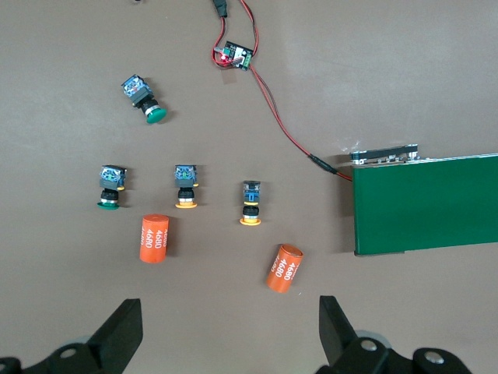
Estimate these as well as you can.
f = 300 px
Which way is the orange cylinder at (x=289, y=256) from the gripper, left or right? right
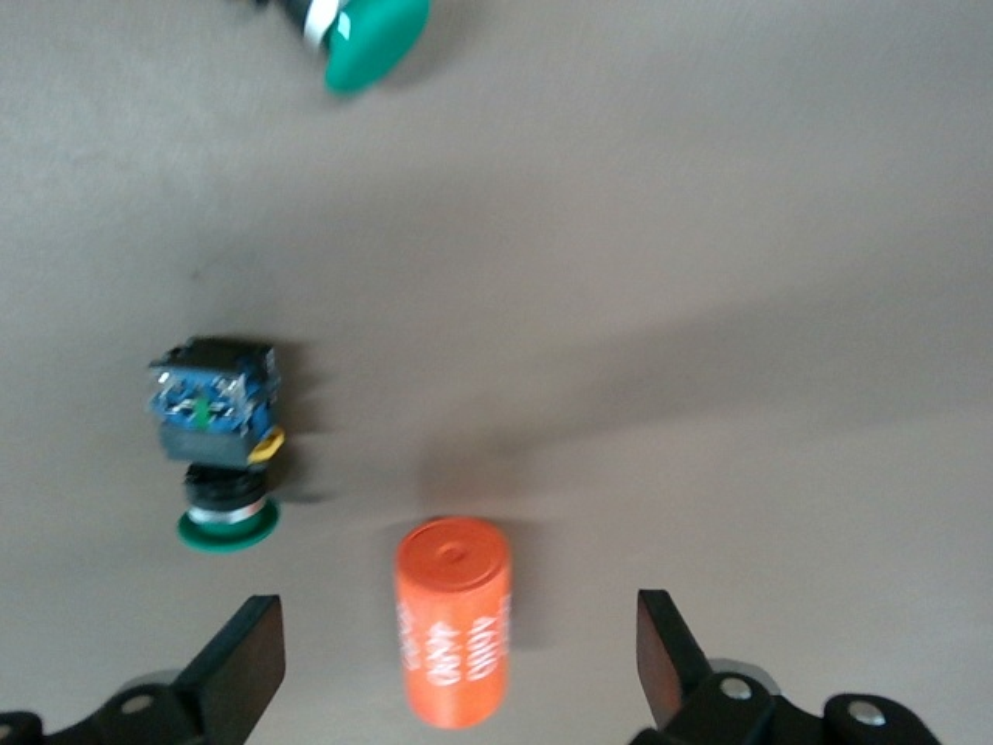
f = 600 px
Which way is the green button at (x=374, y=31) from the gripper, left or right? left
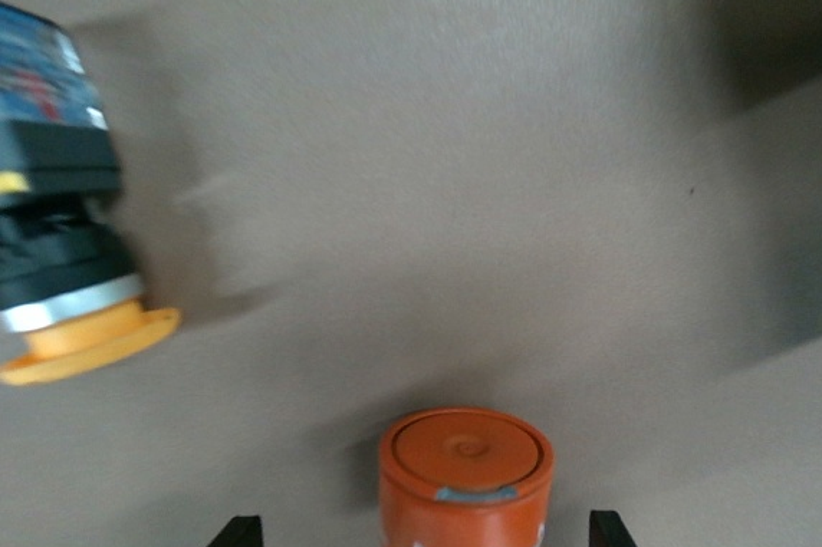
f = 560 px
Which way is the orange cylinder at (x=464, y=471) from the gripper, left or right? right
